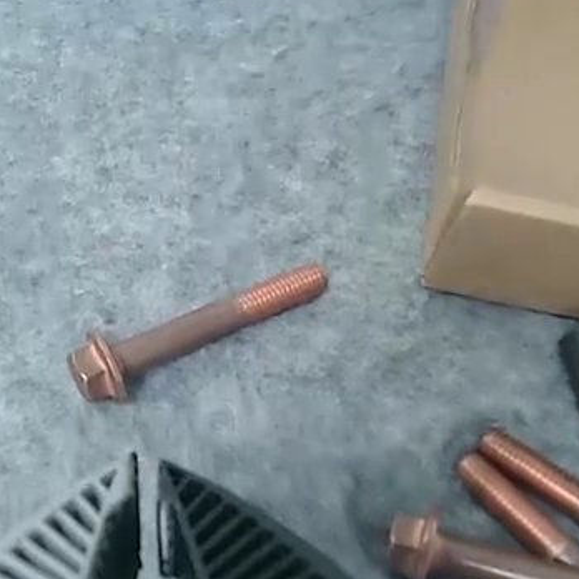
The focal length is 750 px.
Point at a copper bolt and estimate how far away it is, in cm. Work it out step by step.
Position in the image: (100, 365)
Endpoints: (74, 376), (299, 305)
Apparent span = √((299 − 74)² + (376 − 305)²) = 236 px
Real span ≈ 6.1 cm
Distance = focal length × real span / apparent span = 750 × 6.1 / 236 = 19.4 cm
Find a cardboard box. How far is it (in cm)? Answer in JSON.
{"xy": [574, 27], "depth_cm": 23.9}
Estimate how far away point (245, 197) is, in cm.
21.5
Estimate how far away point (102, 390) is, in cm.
18.1
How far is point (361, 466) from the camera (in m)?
0.18
